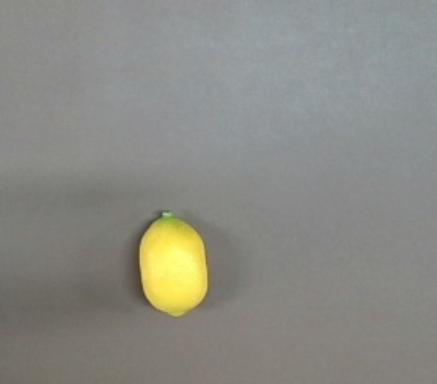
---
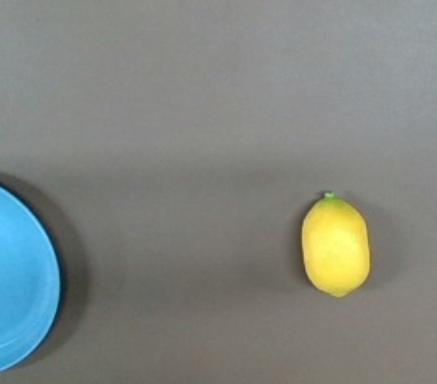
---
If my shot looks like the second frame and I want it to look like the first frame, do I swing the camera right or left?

right

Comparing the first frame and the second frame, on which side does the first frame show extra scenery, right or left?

right

